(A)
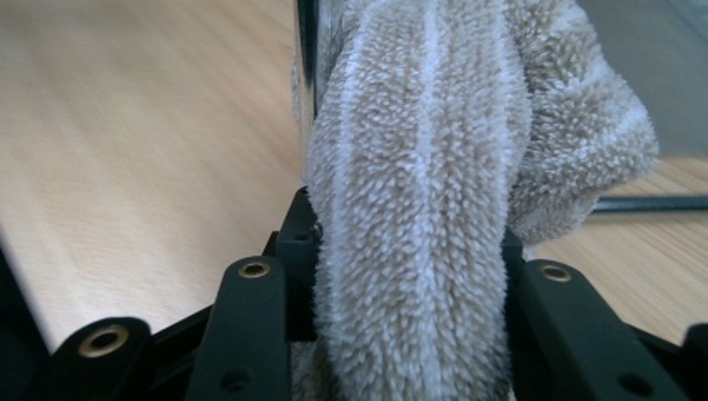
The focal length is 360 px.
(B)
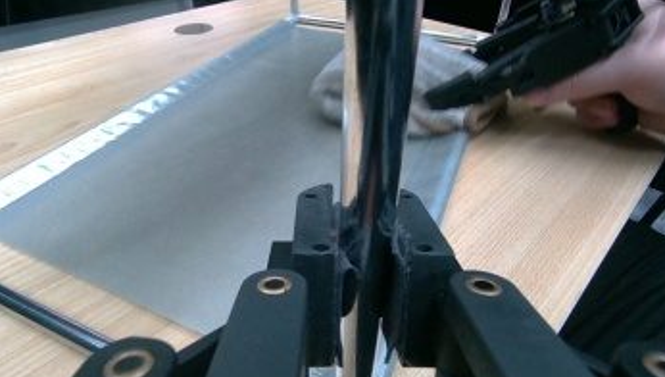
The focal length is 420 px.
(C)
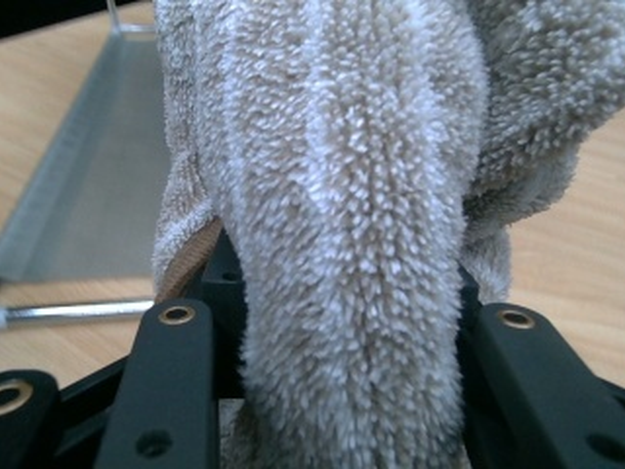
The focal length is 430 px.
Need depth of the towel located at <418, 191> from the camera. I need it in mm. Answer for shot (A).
66

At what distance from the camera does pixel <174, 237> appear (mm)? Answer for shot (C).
94

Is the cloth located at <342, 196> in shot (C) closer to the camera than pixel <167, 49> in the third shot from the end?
Yes.

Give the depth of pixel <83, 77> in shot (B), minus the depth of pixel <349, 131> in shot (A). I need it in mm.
343

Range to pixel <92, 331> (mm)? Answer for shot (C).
209

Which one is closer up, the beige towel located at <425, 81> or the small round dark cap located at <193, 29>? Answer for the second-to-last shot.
beige towel

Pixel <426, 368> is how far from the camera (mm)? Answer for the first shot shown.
61

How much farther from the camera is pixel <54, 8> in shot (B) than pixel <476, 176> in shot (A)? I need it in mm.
1544

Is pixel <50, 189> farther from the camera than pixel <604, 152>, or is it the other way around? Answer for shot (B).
pixel <604, 152>

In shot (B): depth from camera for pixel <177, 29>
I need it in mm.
543

